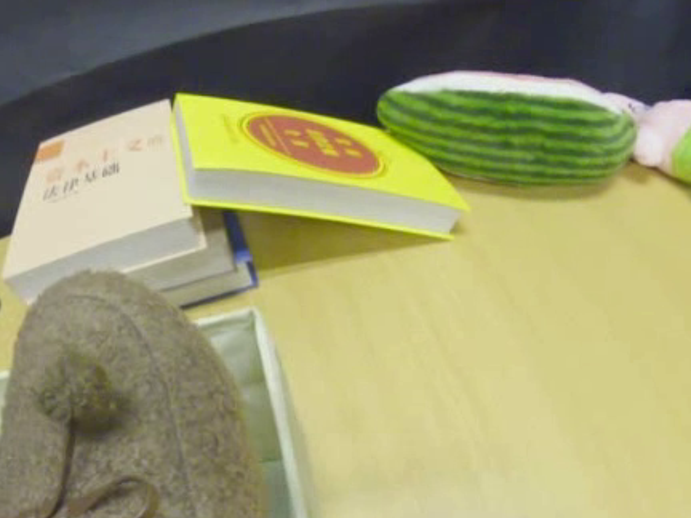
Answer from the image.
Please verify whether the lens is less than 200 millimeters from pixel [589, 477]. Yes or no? No
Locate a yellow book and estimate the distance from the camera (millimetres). [304, 162], 441 millimeters
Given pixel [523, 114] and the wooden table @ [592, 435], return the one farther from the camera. Pixel [523, 114]
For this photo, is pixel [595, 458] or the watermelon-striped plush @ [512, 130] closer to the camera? Pixel [595, 458]
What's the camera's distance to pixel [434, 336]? 424 millimeters
